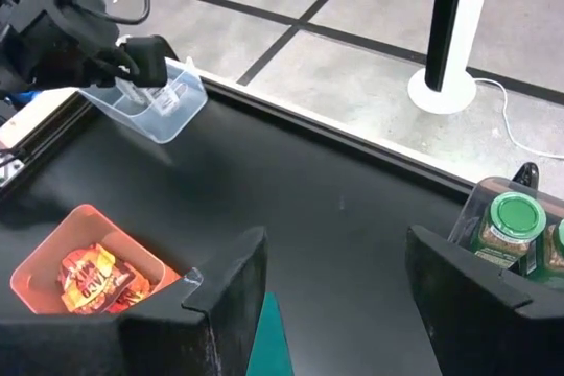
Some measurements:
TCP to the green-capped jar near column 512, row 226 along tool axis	16.6 cm
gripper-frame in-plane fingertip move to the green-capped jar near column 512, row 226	16.2 cm right, 7.9 cm down
